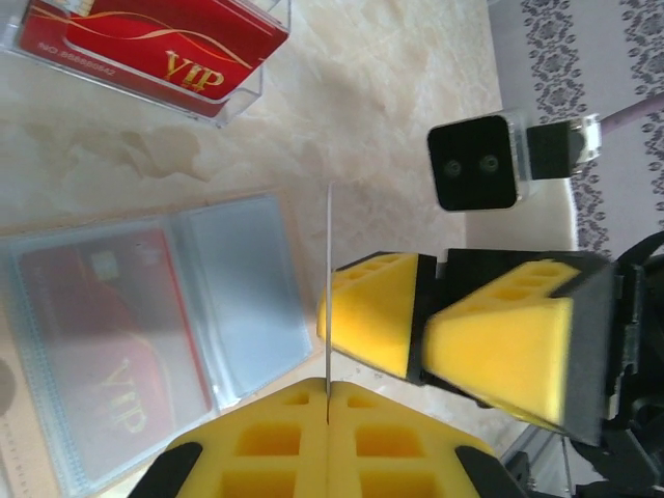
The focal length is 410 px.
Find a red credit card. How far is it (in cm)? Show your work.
Position in the image: (105, 300)
Opposite edges: (89, 241), (146, 449)
Apparent size = √((146 - 89)² + (449 - 241)²) = 216 px
Actual size ≈ 8.5 cm
Depth = focal length × actual size / apparent size = 410 × 8.5 / 216 = 16.1 cm
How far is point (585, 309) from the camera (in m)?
0.117
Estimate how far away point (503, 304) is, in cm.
11.4
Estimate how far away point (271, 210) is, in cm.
23.0
